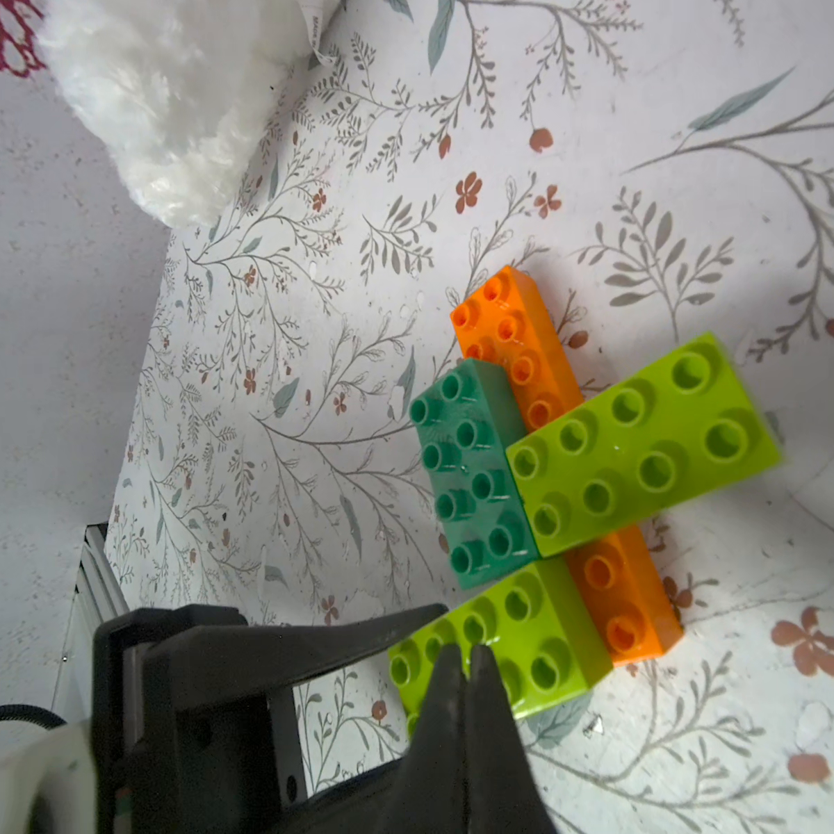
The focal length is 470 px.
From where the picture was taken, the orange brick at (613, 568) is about 12.8 cm away.
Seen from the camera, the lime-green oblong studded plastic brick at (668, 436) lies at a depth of 11.0 cm.
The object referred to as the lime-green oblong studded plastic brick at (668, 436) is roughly 6.1 cm long.
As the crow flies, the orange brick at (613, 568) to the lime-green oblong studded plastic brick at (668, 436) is 4.0 cm.
